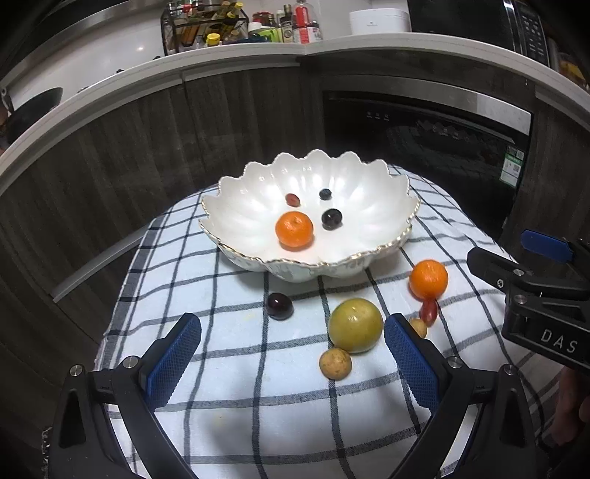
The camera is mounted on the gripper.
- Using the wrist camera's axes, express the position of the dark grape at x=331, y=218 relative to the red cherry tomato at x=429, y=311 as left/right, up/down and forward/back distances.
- left: 8.1 cm, up: 10.2 cm, forward: 11.1 cm
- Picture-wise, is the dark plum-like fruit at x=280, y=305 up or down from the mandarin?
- down
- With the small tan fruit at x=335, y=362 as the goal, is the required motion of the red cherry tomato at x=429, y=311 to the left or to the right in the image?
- left
